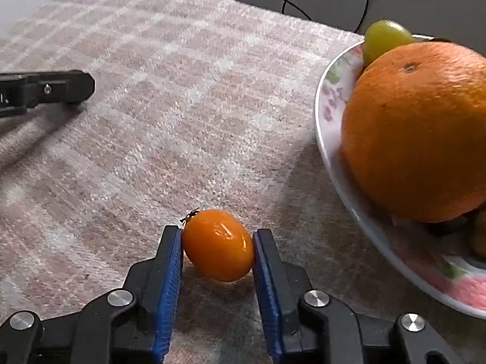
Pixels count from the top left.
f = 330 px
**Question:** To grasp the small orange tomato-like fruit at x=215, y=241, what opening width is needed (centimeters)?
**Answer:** Probably around 2.9 cm.

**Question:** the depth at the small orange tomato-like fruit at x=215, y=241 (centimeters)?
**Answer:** Looks like 10.8 cm.

